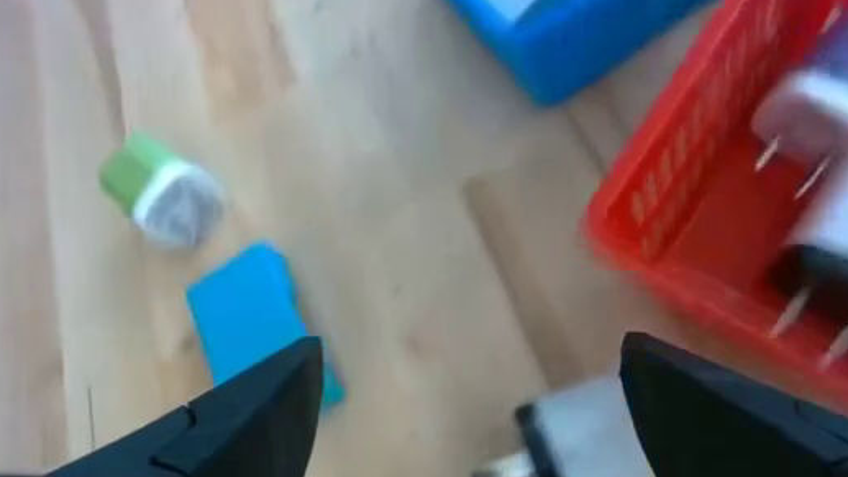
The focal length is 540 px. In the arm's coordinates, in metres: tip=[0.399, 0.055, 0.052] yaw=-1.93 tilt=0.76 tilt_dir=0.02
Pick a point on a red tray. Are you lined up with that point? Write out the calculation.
Red tray: pixel (689, 217)
Where the gripper would land, going straight down: (534, 394)
Gap right in the picture ≈ 0.050 m
Gap up in the picture ≈ 0.051 m
Picture right, in the arm's axes = (cos(yaw), sin(yaw)) = (cos(-1.93), sin(-1.93)) = (-0.352, -0.936)
Picture up, in the arm's axes = (-sin(yaw), cos(yaw)) = (0.936, -0.352)
Move = gap right · picture right + gap up · picture up = 0.050 · (-0.352, -0.936) + 0.051 · (0.936, -0.352) = (0.030, -0.065) m
New position = tip + move = (0.399, 0.055) + (0.030, -0.065) = (0.429, -0.010) m
Distance to move = √(0.030² + (-0.065)²) = 0.072 m
Lined up (within 0.02 m)? 0.072 ≥ 0.02, so no
